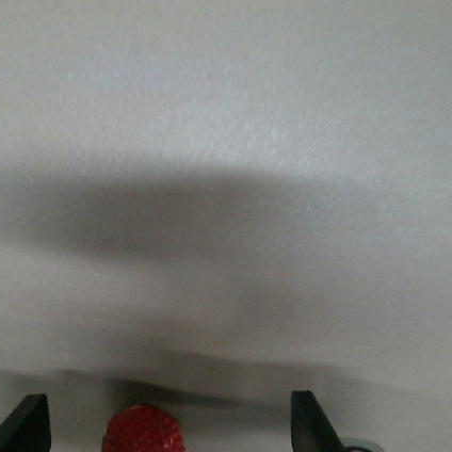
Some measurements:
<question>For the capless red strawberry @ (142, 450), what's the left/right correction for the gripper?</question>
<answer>Left by 0.010 m</answer>
